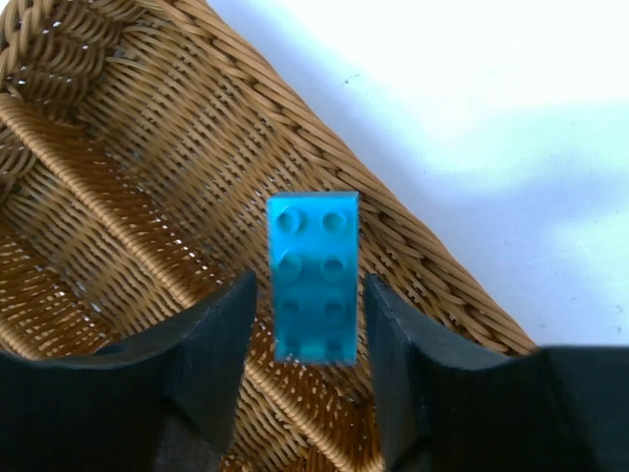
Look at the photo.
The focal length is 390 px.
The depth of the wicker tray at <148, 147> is 22.9 cm.
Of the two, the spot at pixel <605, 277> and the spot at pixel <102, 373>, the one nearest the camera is the spot at pixel <102, 373>.
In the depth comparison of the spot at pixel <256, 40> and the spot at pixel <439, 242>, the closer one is the spot at pixel <439, 242>.
